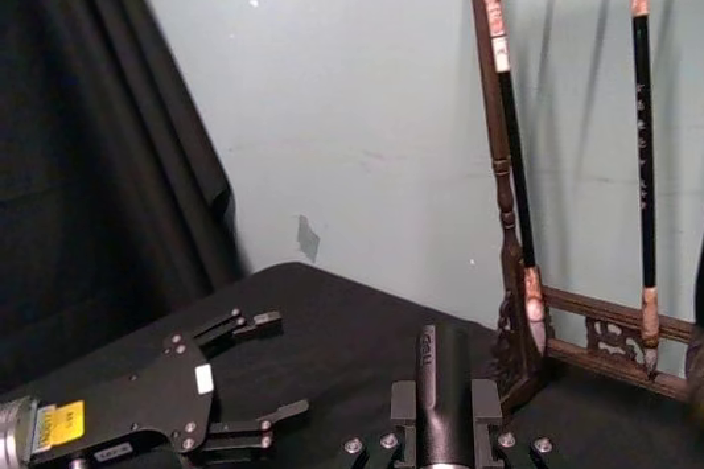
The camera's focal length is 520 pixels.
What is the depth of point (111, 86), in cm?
81.8
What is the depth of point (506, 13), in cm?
38.1
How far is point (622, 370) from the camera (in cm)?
35.7
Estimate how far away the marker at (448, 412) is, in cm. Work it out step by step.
Actual span ≈ 1.6 cm
Edge pixels: (416, 414), (472, 412)
Apparent span = √((472 − 416)² + (414 − 412)²) = 56 px
Distance = focal length × actual span / apparent span = 520 × 1.6 / 56 = 14.9 cm
